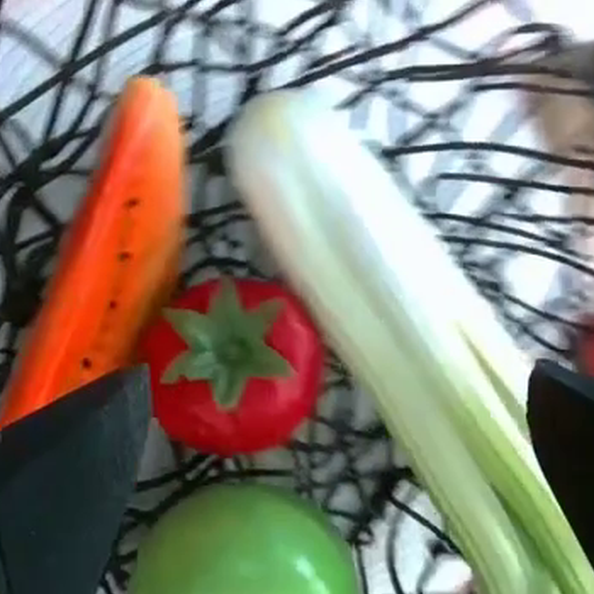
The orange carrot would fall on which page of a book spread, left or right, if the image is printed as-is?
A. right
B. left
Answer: B. left
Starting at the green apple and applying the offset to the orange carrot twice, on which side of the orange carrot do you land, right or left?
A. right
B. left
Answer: B. left
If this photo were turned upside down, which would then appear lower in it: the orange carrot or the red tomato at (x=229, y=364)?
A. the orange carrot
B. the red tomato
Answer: A. the orange carrot
